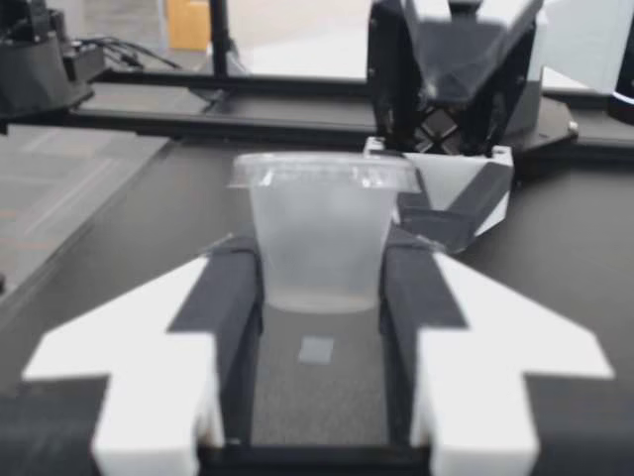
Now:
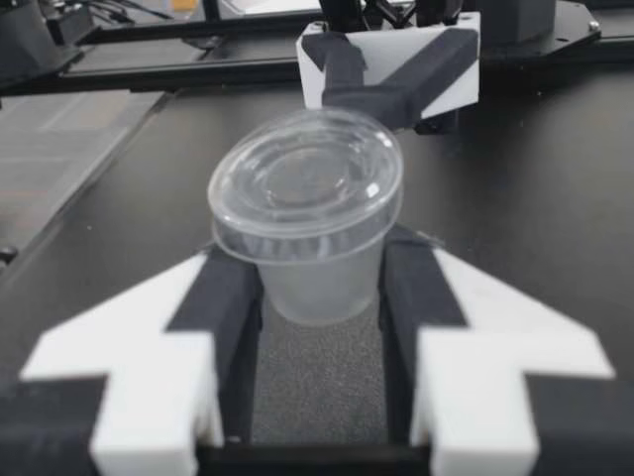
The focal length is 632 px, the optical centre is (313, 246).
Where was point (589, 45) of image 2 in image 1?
[568, 144]
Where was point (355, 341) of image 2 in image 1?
[336, 397]
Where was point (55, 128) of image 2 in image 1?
[41, 151]
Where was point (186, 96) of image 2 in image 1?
[190, 146]
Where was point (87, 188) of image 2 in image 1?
[91, 224]
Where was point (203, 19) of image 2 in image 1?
[211, 73]
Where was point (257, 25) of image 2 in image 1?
[261, 85]
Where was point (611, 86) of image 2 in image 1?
[584, 184]
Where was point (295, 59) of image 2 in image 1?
[297, 124]
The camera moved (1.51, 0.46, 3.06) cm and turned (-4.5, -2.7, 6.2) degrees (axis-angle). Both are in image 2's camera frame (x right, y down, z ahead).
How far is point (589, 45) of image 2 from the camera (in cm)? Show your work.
Match in image 1: (568, 144)
Lens distortion: small
Without the rotation = (568, 144) rotated by (4.5, 2.7, -6.2) degrees = (592, 60)
Parallax in y = 60 − 45 = 15 px
Pixels from centre = 60 − 246 = -186 px
Depth = (focal length × move down − pixels from centre × move ahead) / parallax = (632 × 0.46 − (-186) × 3.06) / 15 = (290.72 − (-569.16)) / 15 = 859.88 / 15 = 57.3 cm
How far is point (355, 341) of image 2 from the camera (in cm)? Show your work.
Match in image 1: (336, 397)
Lens distortion: small
Without the rotation = (336, 397) rotated by (4.5, 2.7, -6.2) degrees = (379, 341)
Parallax in x = 379 − 355 = 24 px
Pixels from centre = 379 − 313 = 66 px
Depth = (focal length × move right − pixels from centre × move ahead) / parallax = (632 × 1.51 − 66 × 3.06) / 24 = (954.32 − 201.96) / 24 = 752.36 / 24 = 31.3 cm
